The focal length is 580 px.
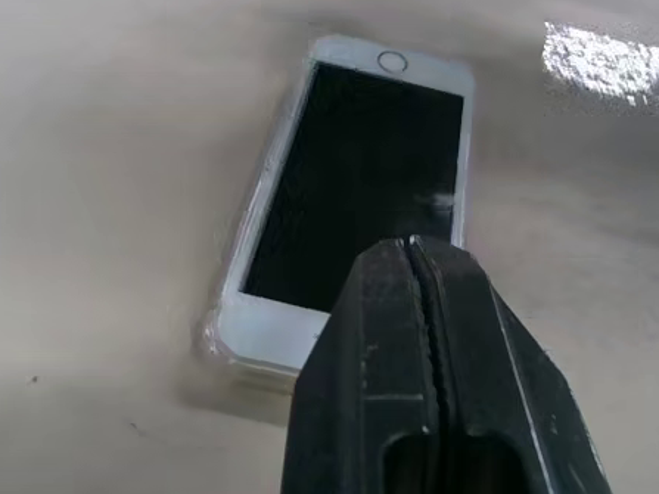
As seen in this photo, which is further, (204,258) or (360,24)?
(360,24)

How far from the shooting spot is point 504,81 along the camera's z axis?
21.3 centimetres

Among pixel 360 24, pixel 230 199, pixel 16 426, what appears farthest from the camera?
pixel 360 24

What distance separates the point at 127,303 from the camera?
0.137 m

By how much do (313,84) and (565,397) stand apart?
0.485 ft

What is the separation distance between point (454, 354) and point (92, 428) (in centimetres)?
8.6

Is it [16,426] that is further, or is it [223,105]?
[223,105]

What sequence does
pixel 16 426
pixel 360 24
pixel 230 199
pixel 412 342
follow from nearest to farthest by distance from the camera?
pixel 412 342 < pixel 16 426 < pixel 230 199 < pixel 360 24

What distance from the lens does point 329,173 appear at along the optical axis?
0.548 ft

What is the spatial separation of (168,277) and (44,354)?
0.031 metres

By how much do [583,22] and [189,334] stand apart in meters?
0.226

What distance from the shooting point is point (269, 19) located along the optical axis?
212 mm

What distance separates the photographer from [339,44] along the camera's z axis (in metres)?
0.205

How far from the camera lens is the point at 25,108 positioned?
16.9cm

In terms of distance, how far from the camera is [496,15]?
245 mm

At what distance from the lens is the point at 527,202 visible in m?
0.176

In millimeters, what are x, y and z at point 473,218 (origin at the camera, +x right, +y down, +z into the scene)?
(42, -8, 168)

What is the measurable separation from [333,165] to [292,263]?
1.45 inches

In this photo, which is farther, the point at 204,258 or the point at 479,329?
the point at 204,258

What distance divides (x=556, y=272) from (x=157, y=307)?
107 mm

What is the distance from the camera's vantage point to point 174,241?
5.84 inches

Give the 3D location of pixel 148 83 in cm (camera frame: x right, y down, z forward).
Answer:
(-5.7, -5.1, 18.4)

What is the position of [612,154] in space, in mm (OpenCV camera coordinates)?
(99, -33, 199)
